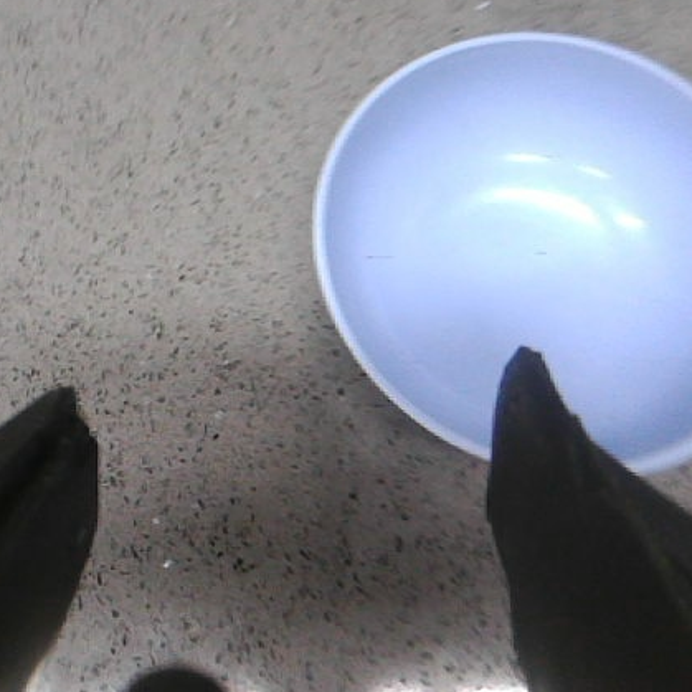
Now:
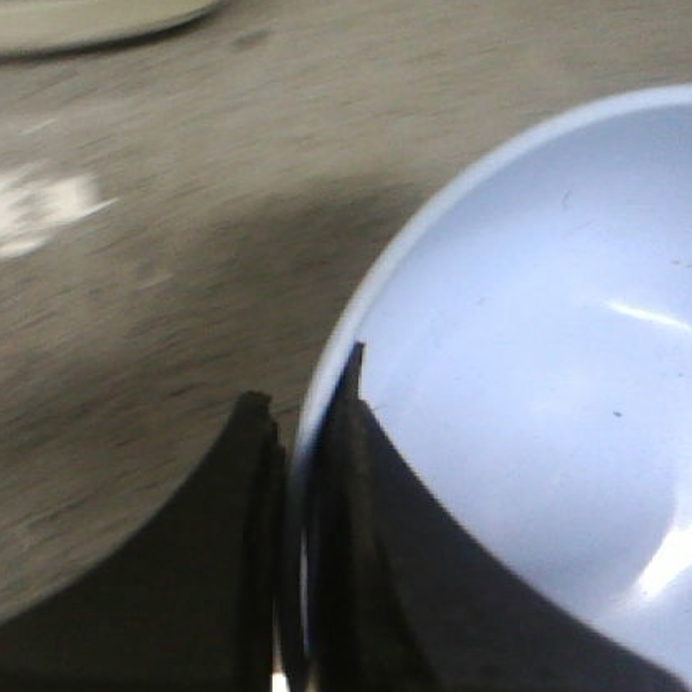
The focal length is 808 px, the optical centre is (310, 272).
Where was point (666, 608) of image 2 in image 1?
out of view
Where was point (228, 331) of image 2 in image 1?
hidden
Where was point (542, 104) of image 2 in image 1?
out of view
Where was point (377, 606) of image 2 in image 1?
on the gripper
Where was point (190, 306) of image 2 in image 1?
hidden
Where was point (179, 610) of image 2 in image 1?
on the gripper
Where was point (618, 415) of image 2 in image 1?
out of view
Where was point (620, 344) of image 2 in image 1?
out of view
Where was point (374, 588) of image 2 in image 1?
on the gripper
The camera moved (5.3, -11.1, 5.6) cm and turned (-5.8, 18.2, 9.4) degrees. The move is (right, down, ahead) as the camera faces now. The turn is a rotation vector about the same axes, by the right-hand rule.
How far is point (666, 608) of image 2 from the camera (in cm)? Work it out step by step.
Match in image 1: out of view, so can't triangulate
Depth by eye ≈ 16.7 cm
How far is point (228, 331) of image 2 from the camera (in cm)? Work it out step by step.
Match in image 1: hidden, so can't triangulate
Depth by eye ≈ 26.3 cm
